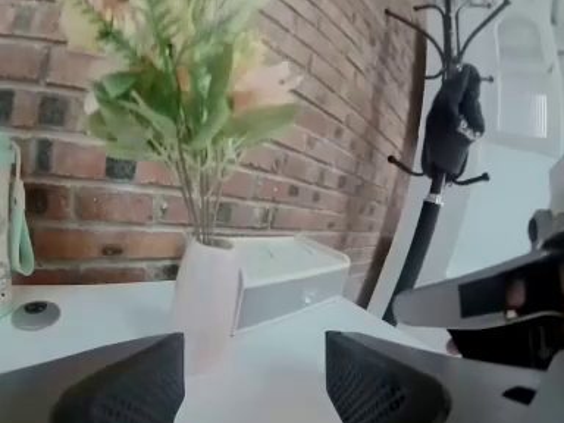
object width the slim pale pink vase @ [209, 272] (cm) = 5
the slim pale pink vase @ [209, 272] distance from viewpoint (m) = 0.16
